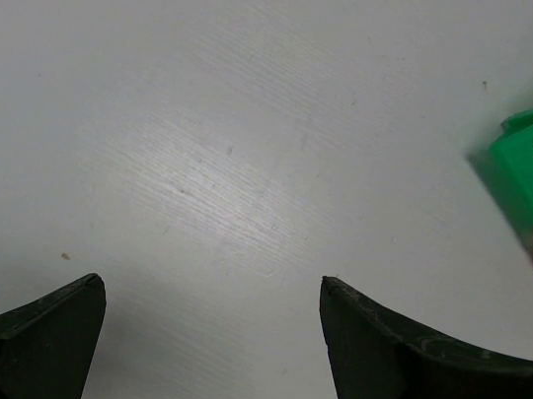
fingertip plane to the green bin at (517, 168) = 7 inches
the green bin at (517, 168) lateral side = right
